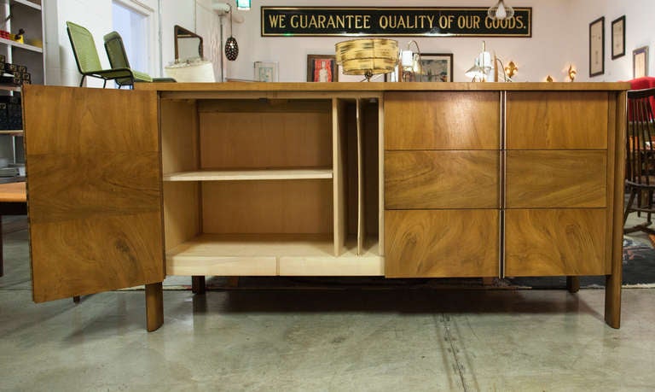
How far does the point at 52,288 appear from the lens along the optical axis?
5.29 ft

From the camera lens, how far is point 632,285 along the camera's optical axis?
238cm

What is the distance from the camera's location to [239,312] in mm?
2043

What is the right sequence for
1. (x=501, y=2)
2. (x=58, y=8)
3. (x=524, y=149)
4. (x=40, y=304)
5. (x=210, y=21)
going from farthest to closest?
1. (x=210, y=21)
2. (x=501, y=2)
3. (x=58, y=8)
4. (x=40, y=304)
5. (x=524, y=149)

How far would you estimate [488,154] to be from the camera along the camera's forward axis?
1.78m

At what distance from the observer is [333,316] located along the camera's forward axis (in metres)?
1.98

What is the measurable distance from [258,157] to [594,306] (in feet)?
4.83

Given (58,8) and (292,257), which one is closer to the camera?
(292,257)

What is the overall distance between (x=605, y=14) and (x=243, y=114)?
7548 millimetres

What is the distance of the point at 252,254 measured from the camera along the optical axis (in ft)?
6.19

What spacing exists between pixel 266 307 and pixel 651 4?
6755mm

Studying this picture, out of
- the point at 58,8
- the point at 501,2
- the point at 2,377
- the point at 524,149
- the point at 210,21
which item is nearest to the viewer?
the point at 2,377

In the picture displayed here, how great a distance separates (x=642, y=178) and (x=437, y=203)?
2.74 m

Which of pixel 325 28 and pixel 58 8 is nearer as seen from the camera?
pixel 58 8

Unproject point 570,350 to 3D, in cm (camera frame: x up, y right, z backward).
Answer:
(-47, 74, -163)

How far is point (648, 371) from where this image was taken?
1.48 metres

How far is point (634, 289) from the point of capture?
232cm

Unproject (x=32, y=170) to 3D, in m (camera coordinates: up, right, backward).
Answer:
(0.07, -0.84, -1.55)

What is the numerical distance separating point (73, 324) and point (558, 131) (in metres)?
1.80

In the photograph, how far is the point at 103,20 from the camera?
18.7 ft

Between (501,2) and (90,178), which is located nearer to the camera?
(90,178)

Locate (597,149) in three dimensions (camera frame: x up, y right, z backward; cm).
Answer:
(15, 89, -178)

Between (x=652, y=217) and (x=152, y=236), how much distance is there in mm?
4305
